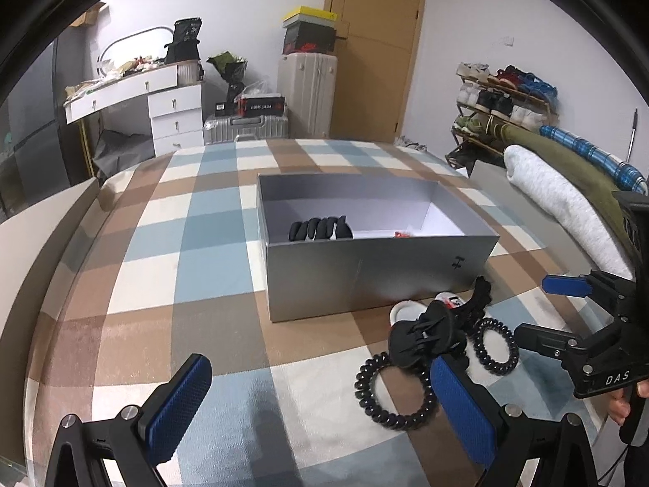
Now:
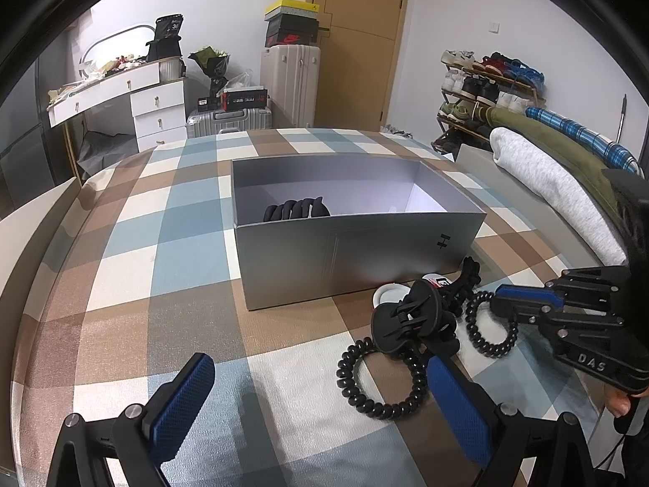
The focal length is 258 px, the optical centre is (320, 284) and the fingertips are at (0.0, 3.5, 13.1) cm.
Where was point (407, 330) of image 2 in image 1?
[422, 347]
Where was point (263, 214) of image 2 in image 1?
[288, 230]
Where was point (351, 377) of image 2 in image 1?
[368, 389]
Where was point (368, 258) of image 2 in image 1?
[387, 277]
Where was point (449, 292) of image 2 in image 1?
[462, 312]
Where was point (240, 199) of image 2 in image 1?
[267, 214]
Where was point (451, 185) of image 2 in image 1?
[466, 206]
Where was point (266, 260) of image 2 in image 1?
[291, 277]
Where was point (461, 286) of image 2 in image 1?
[473, 306]
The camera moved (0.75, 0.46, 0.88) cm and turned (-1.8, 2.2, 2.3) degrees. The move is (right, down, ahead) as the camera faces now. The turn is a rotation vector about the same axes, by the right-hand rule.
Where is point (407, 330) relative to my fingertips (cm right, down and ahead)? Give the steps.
Match in image 1: (422, 347)
Lens distortion: small
Without the rotation = (422, 347) rotated by (1.8, -2.2, -2.3) degrees = (412, 334)
Shift in x = 412 - 407 = 5 px, too small to triangulate
Estimated depth: about 12.6 cm
Right of the camera: about 4.5 cm
Down from the camera: about 2.4 cm
Offset = (right, down, depth) - fingertips = (4.5, 2.4, 12.6) - (0.0, 3.5, 13.1) = (4.5, -1.1, -0.5) cm
Between the fingers? maybe
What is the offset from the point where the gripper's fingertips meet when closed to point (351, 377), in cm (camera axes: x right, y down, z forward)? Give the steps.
Match in image 1: (368, 389)
Lens distortion: too large to triangulate
Estimated depth: about 13.0 cm
Right of the camera: about 1.7 cm
Down from the camera: about 4.9 cm
Offset = (right, down, depth) - fingertips = (1.7, 4.9, 13.0) - (0.0, 3.5, 13.1) = (1.7, 1.4, -0.1) cm
Between the fingers? maybe
